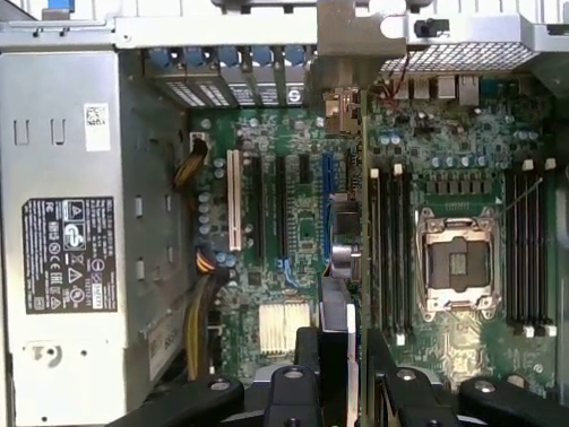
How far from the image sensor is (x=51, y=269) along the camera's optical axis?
0.253 metres

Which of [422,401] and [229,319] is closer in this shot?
[422,401]

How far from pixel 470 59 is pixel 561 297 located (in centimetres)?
23.0

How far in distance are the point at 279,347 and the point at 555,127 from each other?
309 millimetres

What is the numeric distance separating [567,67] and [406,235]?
0.177 metres

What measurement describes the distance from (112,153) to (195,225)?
0.502ft

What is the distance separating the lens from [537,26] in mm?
250

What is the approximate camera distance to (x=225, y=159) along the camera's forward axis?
15.37 inches

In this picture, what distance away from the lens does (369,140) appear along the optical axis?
1.272 ft

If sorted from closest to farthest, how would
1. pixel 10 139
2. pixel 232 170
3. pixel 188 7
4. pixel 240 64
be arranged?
pixel 10 139 < pixel 240 64 < pixel 232 170 < pixel 188 7

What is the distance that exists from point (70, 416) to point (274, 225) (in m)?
0.204

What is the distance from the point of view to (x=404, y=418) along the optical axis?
95 mm

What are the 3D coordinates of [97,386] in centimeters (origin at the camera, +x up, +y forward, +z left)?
(-9.8, 25.8, 10.5)

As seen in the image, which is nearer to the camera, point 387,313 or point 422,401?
point 422,401

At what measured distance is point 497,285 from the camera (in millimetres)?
391

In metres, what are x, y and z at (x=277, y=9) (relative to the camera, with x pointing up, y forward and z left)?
(0.187, 0.406, 0.006)

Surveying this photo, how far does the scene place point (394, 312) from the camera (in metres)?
0.393

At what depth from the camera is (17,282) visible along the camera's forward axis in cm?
25.4

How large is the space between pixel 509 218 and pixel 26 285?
370 mm

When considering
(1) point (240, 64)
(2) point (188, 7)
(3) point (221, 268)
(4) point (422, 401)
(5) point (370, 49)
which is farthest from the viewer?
(2) point (188, 7)

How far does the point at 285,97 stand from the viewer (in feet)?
1.170

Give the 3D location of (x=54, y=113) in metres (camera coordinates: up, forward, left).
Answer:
(0.055, 0.248, 0.125)

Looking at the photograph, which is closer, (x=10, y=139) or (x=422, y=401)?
(x=422, y=401)
